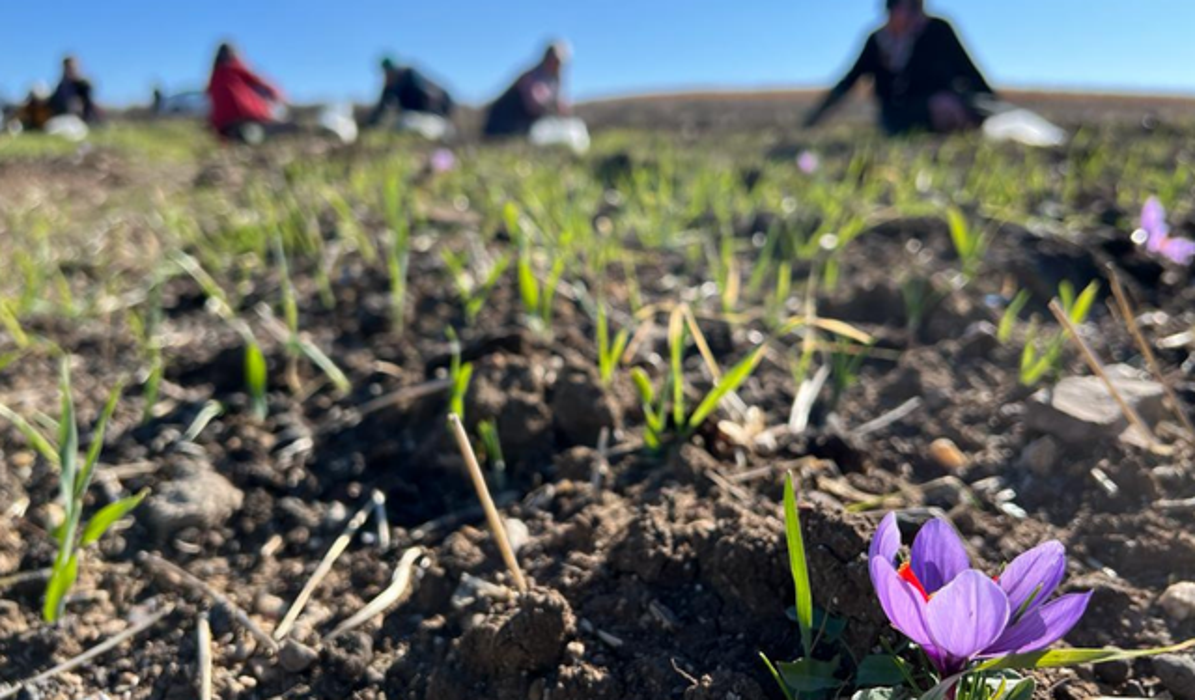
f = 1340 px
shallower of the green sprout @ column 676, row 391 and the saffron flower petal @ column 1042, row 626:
saffron flower petal
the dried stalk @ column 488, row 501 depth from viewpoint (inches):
18
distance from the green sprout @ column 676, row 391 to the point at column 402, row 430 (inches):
6
